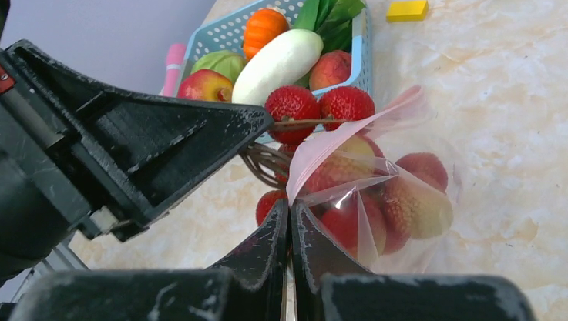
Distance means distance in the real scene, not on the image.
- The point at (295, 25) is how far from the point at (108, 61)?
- Between the point at (108, 61) and the point at (295, 25), the distance is 17.5 in.
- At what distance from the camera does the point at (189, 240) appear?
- The distance from the camera to the point at (189, 240) is 18.9 in.
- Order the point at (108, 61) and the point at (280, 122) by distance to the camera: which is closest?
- In this photo, of the point at (108, 61) and the point at (280, 122), the one closer to the camera is the point at (280, 122).
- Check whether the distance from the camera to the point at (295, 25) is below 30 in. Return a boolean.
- True
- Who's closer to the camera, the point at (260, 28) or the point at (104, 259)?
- Checking the point at (260, 28) against the point at (104, 259), the one with less depth is the point at (260, 28).
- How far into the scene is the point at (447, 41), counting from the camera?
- The point at (447, 41) is at a depth of 15.4 in.
